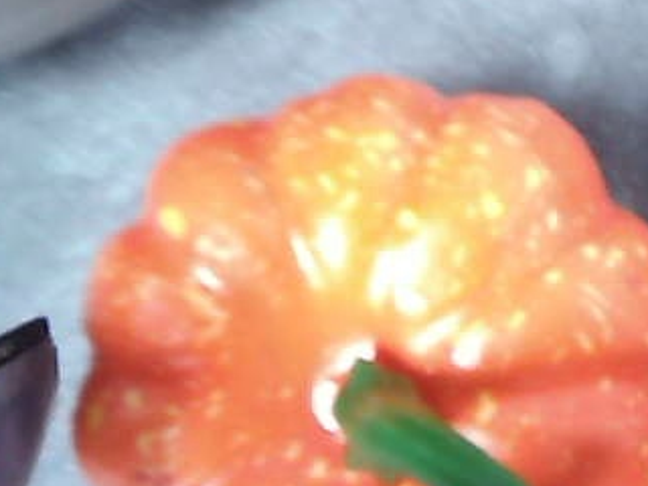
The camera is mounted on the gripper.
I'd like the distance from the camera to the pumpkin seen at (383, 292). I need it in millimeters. I'd estimate 106 millimeters.
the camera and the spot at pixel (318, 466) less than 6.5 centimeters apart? Nope.
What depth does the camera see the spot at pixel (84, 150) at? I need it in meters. 0.178 meters.
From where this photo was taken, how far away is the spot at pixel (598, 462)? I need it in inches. Looks like 4.1 inches.
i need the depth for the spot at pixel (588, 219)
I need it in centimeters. I'd estimate 10.9 centimeters.
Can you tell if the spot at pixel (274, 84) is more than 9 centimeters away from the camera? Yep.
